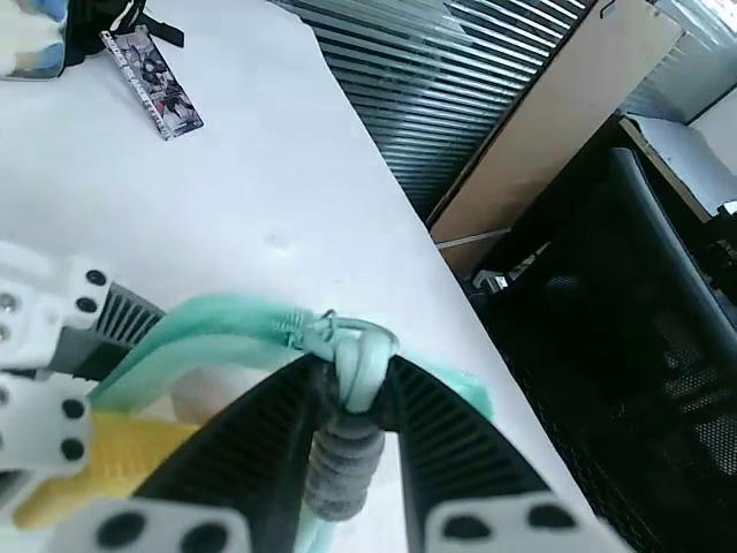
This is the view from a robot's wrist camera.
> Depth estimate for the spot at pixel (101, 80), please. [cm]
46.3
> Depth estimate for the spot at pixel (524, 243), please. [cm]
162.8
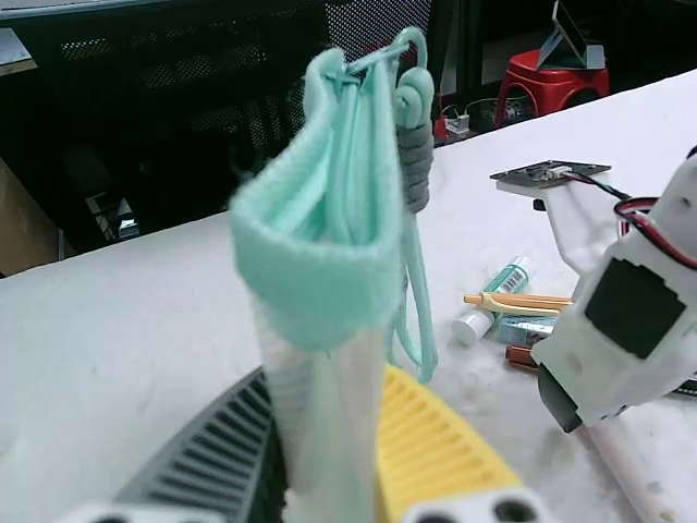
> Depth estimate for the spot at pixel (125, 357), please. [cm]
33.7
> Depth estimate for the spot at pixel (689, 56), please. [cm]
135.7
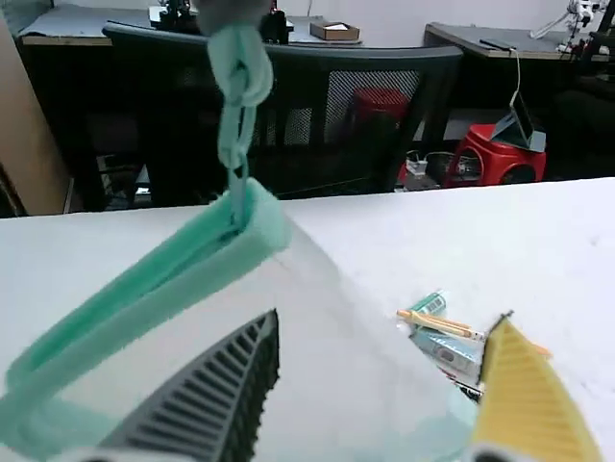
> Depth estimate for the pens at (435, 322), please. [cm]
39.9
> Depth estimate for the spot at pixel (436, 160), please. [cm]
214.9
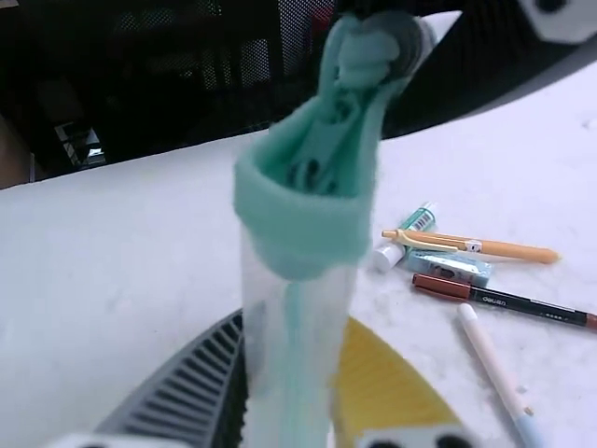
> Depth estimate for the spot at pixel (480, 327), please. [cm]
28.3
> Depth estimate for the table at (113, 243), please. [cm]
37.1
